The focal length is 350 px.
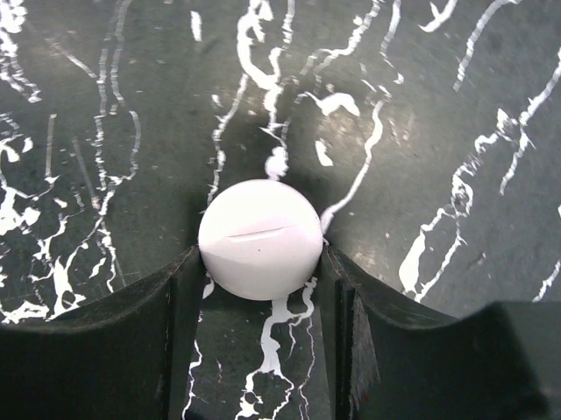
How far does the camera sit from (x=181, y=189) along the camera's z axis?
14.6 centimetres

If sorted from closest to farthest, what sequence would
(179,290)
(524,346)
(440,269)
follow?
(524,346)
(179,290)
(440,269)

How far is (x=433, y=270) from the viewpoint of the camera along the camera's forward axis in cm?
15.5

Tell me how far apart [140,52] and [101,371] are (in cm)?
12.1

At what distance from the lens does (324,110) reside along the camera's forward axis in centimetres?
13.8

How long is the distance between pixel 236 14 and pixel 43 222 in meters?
0.120

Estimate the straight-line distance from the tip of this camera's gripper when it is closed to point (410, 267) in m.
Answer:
0.067

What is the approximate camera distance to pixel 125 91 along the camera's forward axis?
5.38 inches

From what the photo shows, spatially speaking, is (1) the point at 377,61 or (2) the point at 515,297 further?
(2) the point at 515,297

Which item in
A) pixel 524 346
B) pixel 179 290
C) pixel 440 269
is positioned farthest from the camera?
pixel 440 269

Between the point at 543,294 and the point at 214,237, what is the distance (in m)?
0.151

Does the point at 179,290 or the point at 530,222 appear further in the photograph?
the point at 530,222

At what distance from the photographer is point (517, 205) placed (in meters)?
0.147

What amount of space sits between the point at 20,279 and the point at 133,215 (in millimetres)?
64

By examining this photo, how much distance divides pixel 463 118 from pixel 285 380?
0.472 ft

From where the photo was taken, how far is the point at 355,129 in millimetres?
140

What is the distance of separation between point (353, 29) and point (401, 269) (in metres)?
0.102

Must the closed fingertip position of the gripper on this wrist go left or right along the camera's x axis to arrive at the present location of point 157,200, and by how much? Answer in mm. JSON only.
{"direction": "left", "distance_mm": 45}

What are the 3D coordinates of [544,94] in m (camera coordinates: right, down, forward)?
(0.105, -0.048, 0.136)

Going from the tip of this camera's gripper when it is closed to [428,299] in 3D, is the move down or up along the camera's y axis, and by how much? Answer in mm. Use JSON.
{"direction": "down", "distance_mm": 23}

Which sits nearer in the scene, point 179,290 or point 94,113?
point 179,290

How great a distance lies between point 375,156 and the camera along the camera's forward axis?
0.467 ft

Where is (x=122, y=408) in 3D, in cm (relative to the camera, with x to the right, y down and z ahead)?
(-2.8, 3.5, 6.1)

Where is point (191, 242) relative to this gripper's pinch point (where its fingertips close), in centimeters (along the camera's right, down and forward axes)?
(-3.1, -0.4, 0.3)

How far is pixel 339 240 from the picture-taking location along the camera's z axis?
15.1 cm

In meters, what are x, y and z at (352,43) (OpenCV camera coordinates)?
(0.028, -0.066, 0.132)

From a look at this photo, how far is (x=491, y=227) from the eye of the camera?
15.0 cm
